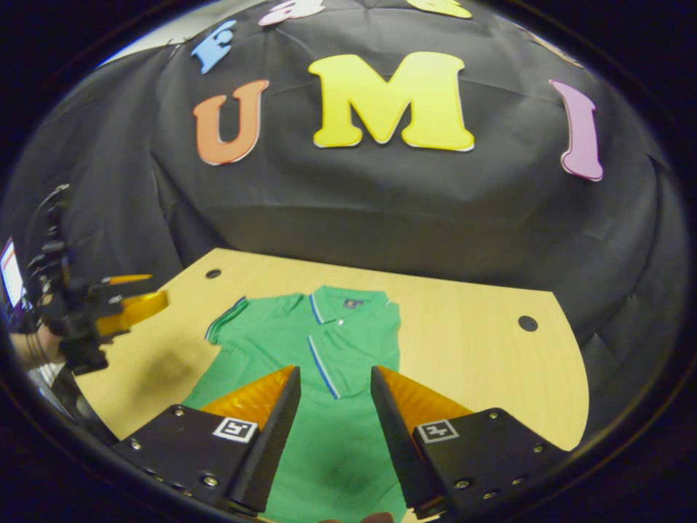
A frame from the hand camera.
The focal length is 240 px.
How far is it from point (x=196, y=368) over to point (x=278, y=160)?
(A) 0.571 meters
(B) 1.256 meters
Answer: (A) 0.571 meters
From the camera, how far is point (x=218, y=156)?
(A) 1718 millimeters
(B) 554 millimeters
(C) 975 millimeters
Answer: (B) 554 millimeters
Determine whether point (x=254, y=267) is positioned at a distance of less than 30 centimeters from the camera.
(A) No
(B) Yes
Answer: (A) No
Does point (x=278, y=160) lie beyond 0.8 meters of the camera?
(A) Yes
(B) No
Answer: (B) No
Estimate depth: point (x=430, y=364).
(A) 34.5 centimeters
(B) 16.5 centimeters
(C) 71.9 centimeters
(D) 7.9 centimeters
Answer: (A) 34.5 centimeters
